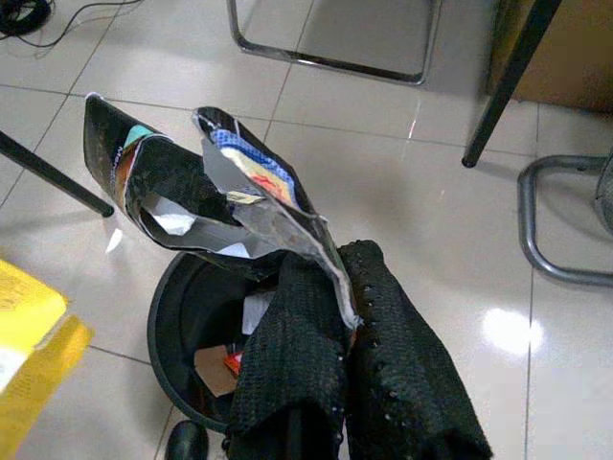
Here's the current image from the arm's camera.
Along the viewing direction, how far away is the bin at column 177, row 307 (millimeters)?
approximately 508 mm

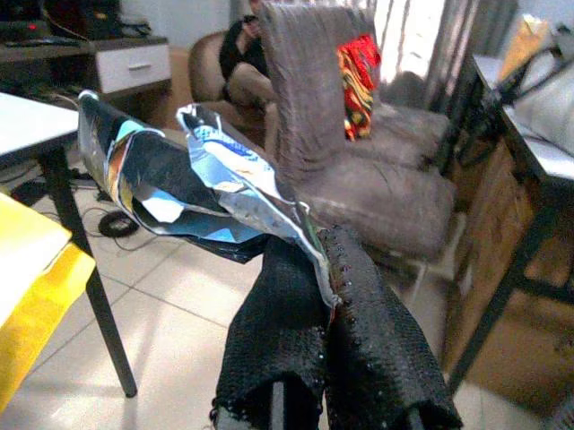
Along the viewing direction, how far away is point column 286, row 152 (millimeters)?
approximately 965 mm

